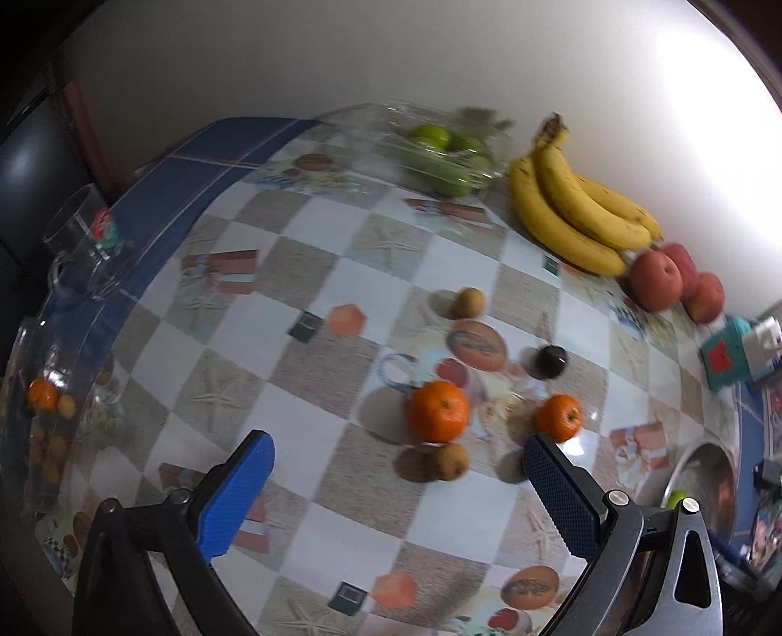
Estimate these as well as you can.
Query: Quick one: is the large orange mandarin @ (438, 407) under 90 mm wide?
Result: Yes
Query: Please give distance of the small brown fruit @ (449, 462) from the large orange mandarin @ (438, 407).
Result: About 36 mm apart.
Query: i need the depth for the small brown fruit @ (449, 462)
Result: The camera is 173 mm from the small brown fruit @ (449, 462).
